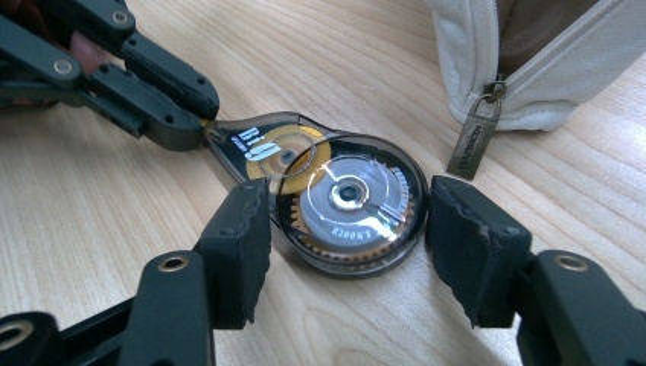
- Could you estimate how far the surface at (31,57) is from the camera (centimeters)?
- That's 11.3 centimeters.
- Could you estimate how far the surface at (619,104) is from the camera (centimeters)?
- That's 12.4 centimeters.
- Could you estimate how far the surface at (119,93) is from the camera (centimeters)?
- That's 11.9 centimeters.
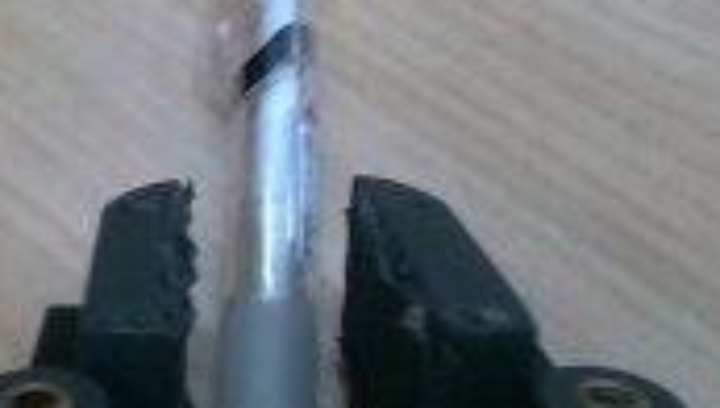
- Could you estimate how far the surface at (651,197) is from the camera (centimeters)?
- That's 12.9 centimeters.
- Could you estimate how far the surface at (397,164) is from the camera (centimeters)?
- That's 12.8 centimeters.
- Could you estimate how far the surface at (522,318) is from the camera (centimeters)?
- That's 7.3 centimeters.
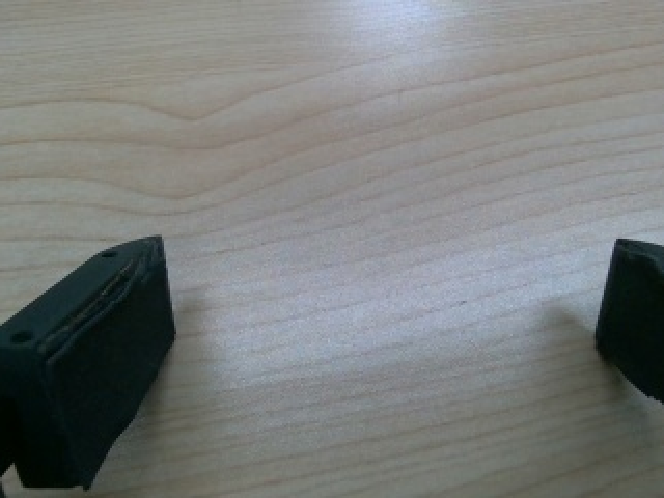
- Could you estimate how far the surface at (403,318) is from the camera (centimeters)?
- That's 9.8 centimeters.
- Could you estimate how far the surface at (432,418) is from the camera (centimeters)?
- That's 8.9 centimeters.
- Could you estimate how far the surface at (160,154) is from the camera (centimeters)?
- That's 11.7 centimeters.
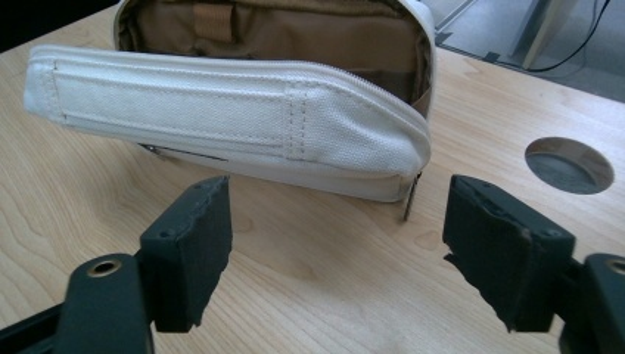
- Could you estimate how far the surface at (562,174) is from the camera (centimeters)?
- That's 21.6 centimeters.
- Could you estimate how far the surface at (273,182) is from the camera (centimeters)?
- That's 22.4 centimeters.
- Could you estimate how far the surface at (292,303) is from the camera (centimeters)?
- That's 17.0 centimeters.
